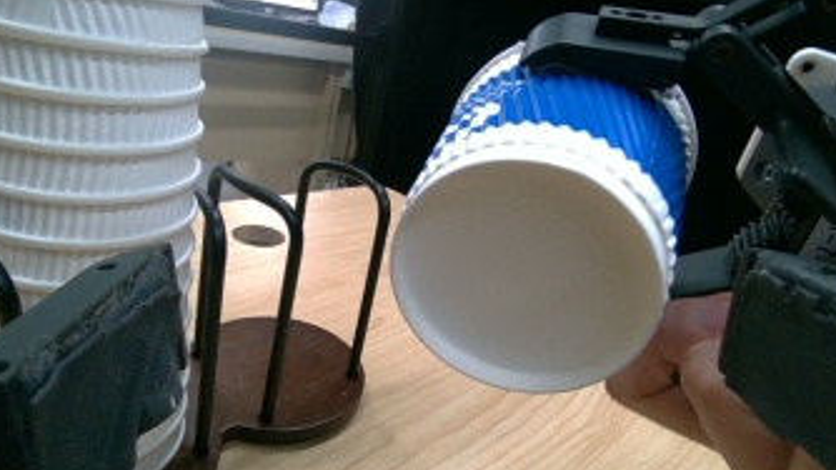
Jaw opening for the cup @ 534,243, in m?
0.05
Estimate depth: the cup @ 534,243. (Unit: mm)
103
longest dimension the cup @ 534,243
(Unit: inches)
3
